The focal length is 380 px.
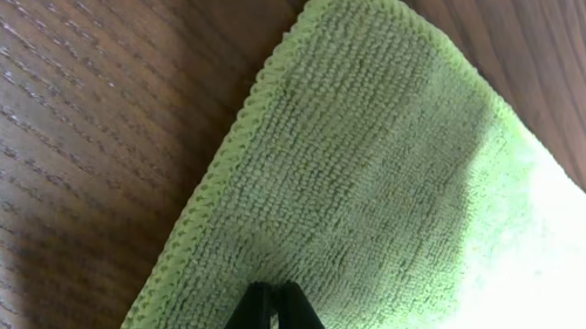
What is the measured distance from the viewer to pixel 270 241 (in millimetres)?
93

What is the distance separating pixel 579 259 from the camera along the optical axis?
17.2cm

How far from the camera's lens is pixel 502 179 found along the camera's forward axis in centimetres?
13.3

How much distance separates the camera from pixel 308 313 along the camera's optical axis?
74 millimetres

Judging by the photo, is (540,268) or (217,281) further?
(540,268)

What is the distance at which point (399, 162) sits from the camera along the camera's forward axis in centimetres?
10.8

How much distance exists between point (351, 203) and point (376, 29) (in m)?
0.04

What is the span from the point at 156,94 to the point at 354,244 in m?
0.07

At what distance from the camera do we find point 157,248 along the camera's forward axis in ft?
0.27

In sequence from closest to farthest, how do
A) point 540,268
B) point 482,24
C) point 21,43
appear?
point 21,43, point 482,24, point 540,268

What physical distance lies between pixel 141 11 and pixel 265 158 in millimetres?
40

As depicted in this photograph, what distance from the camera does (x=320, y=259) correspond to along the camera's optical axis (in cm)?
10.1

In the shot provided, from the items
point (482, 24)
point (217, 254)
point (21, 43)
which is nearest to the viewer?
point (21, 43)

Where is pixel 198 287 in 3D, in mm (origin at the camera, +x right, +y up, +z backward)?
(-22, -29, -87)

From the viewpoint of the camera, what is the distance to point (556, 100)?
0.14 meters

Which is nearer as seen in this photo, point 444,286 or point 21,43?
point 21,43

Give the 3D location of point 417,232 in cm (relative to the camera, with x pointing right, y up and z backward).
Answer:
(3.7, -2.0, -11.7)

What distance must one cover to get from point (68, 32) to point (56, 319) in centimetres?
5.8

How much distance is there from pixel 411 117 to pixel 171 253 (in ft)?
0.23

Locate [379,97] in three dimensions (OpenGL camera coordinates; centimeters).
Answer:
(2.2, 1.7, -10.0)

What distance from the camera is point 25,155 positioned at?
2.59 inches

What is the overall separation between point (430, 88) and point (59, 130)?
9.1cm

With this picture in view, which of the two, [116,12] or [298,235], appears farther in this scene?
[298,235]
